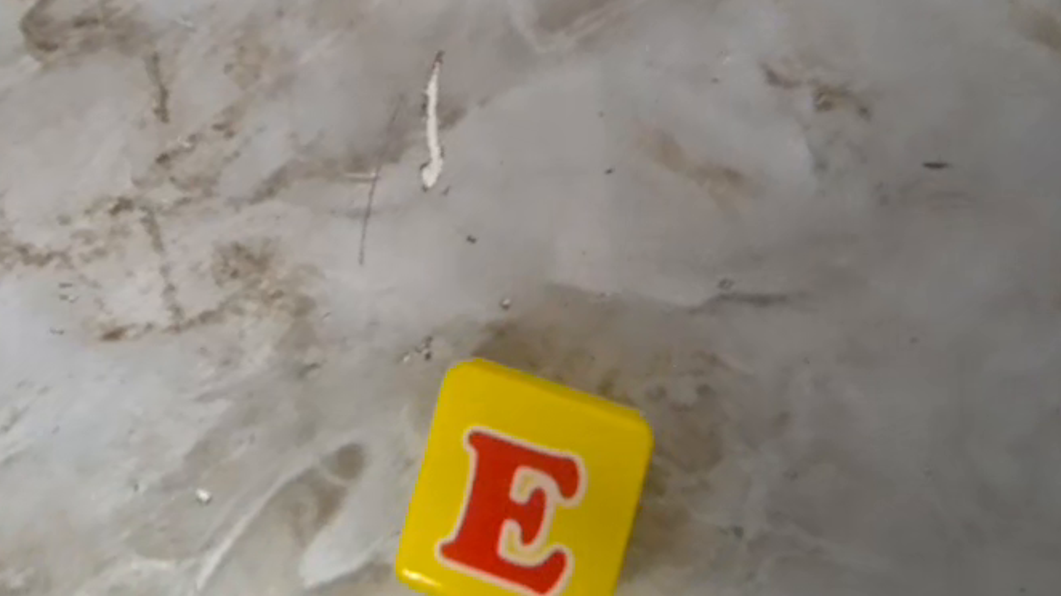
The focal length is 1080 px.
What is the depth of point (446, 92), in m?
0.167
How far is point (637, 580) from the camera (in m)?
0.158
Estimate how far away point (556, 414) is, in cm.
14.1
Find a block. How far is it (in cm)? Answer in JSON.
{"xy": [534, 454], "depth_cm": 14.1}
